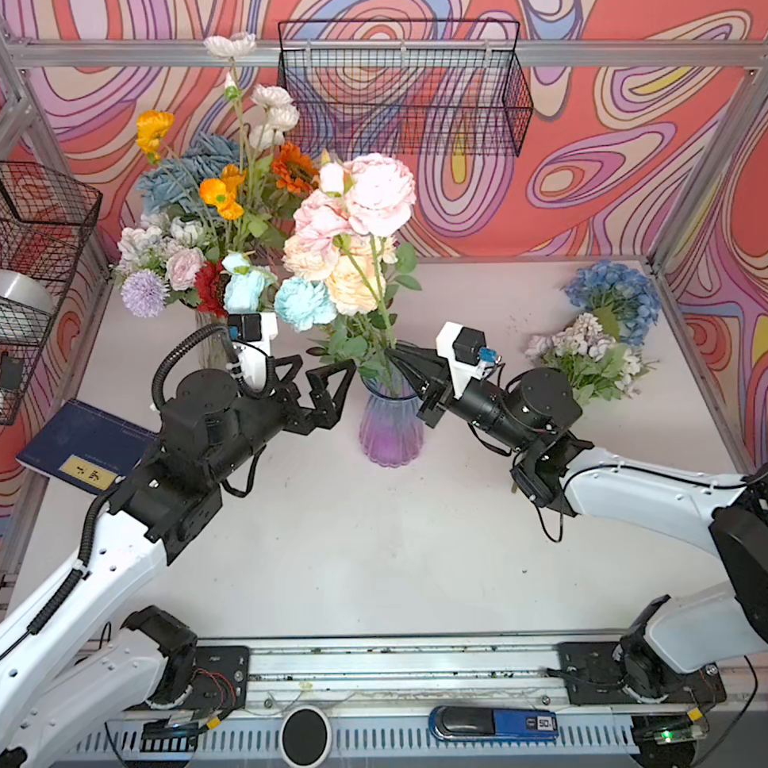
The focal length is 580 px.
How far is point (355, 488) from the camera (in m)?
0.921
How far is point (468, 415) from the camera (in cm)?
69.8
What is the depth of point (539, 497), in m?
0.652
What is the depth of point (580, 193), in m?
1.175
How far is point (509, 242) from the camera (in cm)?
127.4
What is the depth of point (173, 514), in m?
0.528
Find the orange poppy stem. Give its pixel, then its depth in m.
(220, 192), 0.723 m
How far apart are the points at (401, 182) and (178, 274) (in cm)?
40.0
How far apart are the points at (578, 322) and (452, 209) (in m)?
0.352
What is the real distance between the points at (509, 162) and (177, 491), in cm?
86.9
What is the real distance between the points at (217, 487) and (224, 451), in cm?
4.1
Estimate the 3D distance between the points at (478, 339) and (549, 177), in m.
0.646
